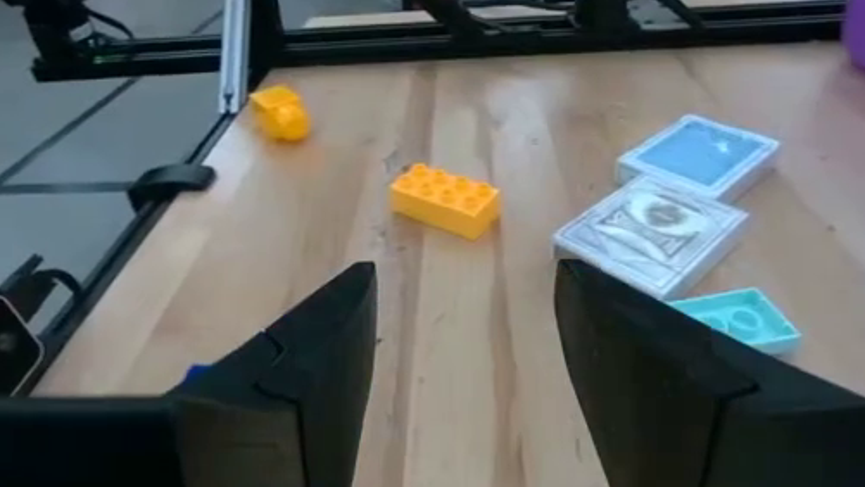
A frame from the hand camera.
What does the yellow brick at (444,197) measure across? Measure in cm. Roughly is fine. Close to 4 centimetres.
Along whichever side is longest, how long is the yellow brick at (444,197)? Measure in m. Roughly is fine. I'd guess 0.07 metres.
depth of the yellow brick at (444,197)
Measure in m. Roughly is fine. It's 0.34 metres away.
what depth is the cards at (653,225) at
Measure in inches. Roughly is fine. 12 inches, roughly.
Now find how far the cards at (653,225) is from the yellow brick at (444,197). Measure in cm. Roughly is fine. Close to 12 centimetres.
